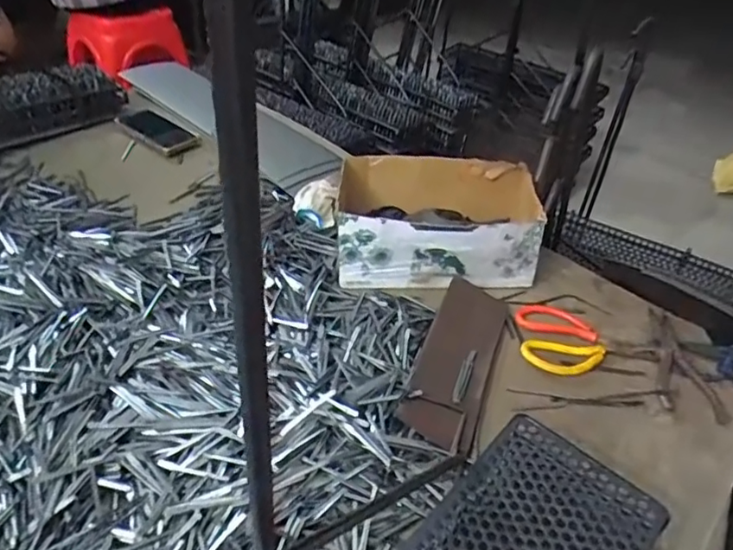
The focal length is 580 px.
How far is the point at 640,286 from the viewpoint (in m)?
0.767

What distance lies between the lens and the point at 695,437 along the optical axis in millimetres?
608

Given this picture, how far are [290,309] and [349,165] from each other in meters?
0.257

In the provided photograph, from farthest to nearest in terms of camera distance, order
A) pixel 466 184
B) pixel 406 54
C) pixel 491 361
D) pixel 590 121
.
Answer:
pixel 406 54 > pixel 590 121 > pixel 466 184 > pixel 491 361

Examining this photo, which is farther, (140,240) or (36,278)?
(140,240)

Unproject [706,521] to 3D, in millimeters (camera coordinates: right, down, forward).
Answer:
(312, 227, 528)

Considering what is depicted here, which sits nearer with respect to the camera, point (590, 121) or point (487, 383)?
point (487, 383)

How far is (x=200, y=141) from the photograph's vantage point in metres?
1.109

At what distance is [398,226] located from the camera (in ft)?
2.446

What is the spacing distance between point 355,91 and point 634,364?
1.098 meters

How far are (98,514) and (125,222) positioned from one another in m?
0.509

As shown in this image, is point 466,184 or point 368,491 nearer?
point 368,491

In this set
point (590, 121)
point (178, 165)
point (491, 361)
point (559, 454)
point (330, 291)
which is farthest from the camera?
point (590, 121)

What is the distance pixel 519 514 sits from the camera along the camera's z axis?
466mm

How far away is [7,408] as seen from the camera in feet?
1.889

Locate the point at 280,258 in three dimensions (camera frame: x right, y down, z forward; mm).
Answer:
(-126, -25, 841)

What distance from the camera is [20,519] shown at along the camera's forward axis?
0.491 m

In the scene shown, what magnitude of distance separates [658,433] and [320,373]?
14.50 inches

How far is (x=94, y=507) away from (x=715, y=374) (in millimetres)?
674

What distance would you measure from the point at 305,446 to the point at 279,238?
371 millimetres

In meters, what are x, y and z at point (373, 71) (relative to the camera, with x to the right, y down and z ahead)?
(0.021, -0.592, 1.673)

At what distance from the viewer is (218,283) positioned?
0.797 m

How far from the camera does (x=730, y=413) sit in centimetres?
63.0
